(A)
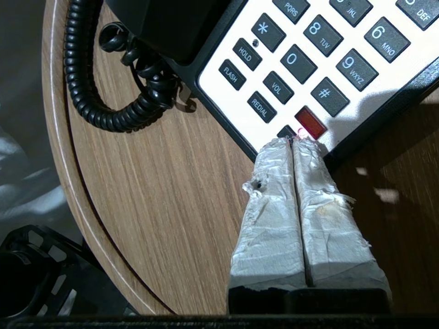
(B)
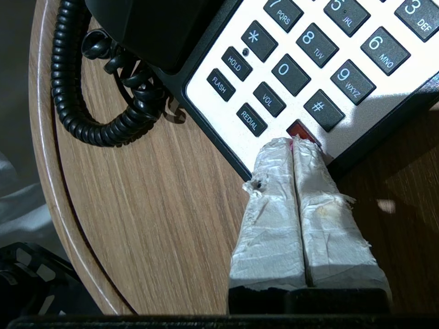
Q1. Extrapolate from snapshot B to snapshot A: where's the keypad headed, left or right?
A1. Right

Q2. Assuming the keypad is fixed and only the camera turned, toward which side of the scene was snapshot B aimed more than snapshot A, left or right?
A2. Right

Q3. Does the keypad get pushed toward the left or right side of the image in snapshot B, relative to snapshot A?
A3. Left

